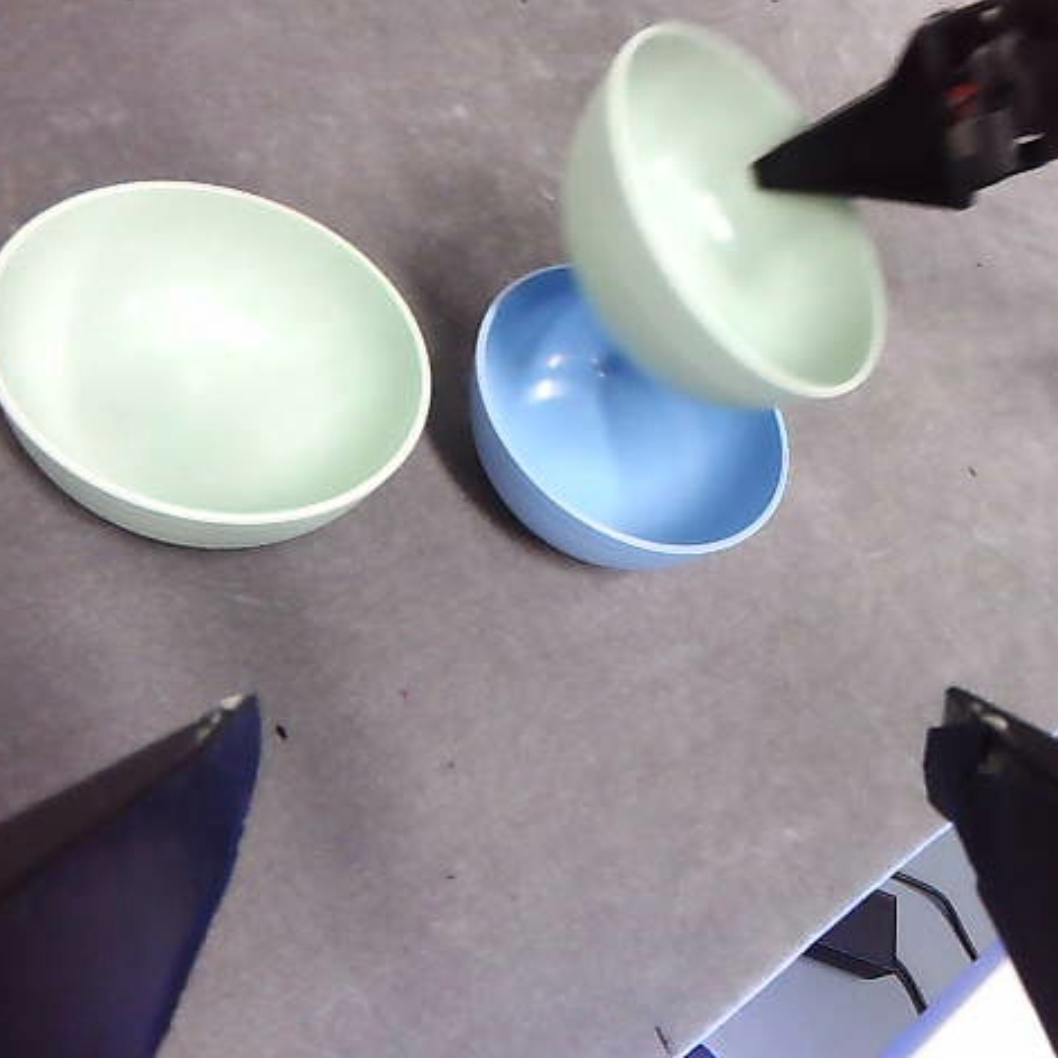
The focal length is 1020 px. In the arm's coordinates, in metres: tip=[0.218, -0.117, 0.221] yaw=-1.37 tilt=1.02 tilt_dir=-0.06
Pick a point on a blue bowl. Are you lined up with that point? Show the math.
Blue bowl: at (630, 474)
Where the gripper would land if it went straight down: (319, 1012)
Offset right in the picture ≈ 0.096 m
Offset up in the picture ≈ 0.212 m
Picture right, in the arm's axes = (cos(yaw), sin(yaw)) = (cos(-1.37), sin(-1.37)) = (0.199, -0.980)
Picture up, in the arm's axes = (-sin(yaw), cos(yaw)) = (0.980, 0.199)
Move = offset right × picture right + offset up × picture up = 0.096 × (0.199, -0.980) + 0.212 × (0.980, 0.199) = (0.227, -0.052) m
Goal = tip + move = (0.218, -0.117) + (0.227, -0.052) = (0.445, -0.169) m
Distance to move = √(0.227² + (-0.052)²) = 0.233 m
Lined up (within 0.02 m)? 0.233 ≥ 0.02, so no
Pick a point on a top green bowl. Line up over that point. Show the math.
Top green bowl: at (740, 290)
Where the gripper would land if it went straight down: (319, 1012)
Offset right in the picture ≈ 0.112 m
Offset up in the picture ≈ 0.255 m
Picture right, in the arm's axes = (cos(yaw), sin(yaw)) = (cos(-1.37), sin(-1.37)) = (0.199, -0.980)
Picture up, in the arm's axes = (-sin(yaw), cos(yaw)) = (0.980, 0.199)
Move = offset right × picture right + offset up × picture up = 0.112 × (0.199, -0.980) + 0.255 × (0.980, 0.199) = (0.272, -0.059) m
Goal = tip + move = (0.218, -0.117) + (0.272, -0.059) = (0.490, -0.176) m
Distance to move = √(0.272² + (-0.059)²) = 0.278 m
Lined up before the move (within 0.02 m)? 0.278 ≥ 0.02, so no
